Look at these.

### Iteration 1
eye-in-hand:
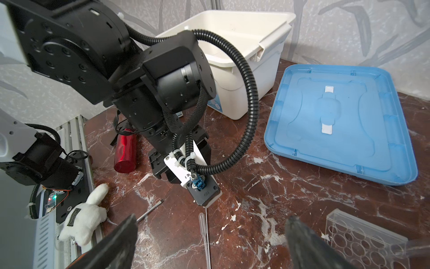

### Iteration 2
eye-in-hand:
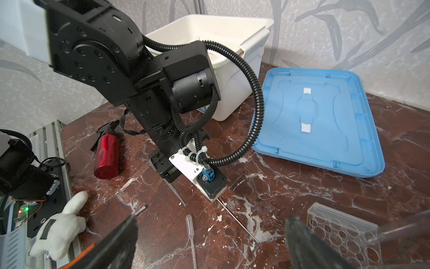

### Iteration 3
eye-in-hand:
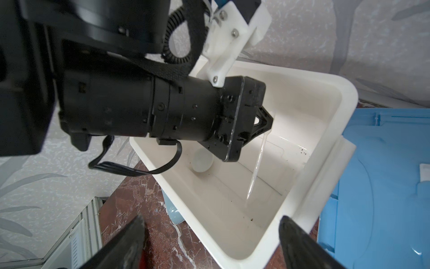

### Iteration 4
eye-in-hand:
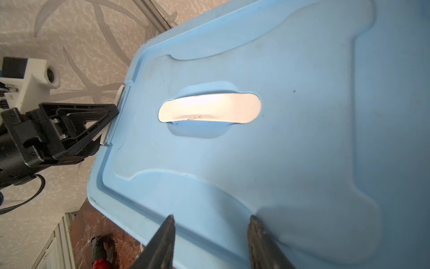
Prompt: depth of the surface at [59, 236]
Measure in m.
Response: Around 0.542 metres

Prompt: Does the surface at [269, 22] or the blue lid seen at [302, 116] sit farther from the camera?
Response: The surface at [269, 22]

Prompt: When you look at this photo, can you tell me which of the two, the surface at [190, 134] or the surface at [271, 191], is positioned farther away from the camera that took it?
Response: The surface at [190, 134]

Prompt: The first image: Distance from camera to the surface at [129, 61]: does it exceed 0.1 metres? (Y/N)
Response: Y

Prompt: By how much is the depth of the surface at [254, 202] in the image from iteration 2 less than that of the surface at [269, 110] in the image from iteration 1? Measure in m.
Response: 0.133 metres

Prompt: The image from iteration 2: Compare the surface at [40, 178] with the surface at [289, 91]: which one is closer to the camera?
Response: The surface at [40, 178]

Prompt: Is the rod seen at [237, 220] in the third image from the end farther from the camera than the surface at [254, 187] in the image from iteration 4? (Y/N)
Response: Y

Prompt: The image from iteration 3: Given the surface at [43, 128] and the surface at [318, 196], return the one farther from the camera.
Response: The surface at [318, 196]

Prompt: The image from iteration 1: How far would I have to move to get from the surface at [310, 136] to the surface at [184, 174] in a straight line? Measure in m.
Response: Around 0.297 metres

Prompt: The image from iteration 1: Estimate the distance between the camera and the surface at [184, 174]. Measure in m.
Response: Around 0.206 metres

